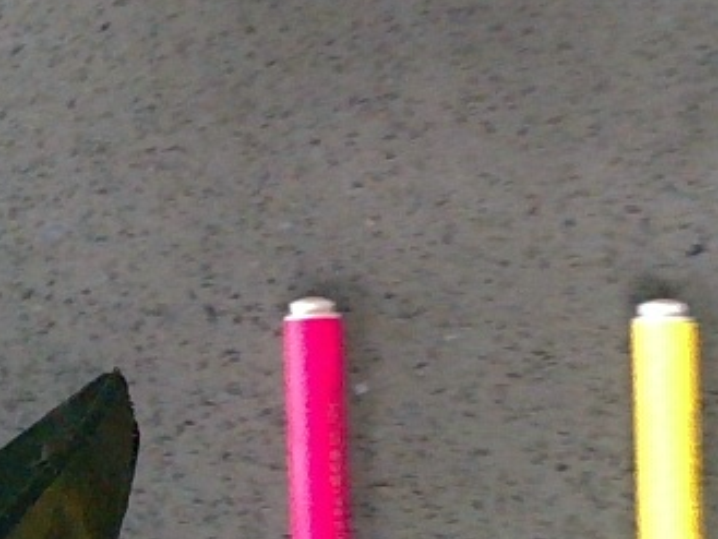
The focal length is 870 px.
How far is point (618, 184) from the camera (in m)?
0.25
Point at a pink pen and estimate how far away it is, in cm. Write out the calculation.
Position in the image: (313, 334)
Edge pixels: (291, 510), (347, 509)
Size in the image = sqrt((347 - 291)^2 + (510 - 509)^2) = 56 px
Physical size: about 1.5 cm
Distance from the camera = focal length * physical size / size in the image = 870 * 1.5 / 56 = 23.3 cm
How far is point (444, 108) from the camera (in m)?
0.26
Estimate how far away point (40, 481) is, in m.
0.08
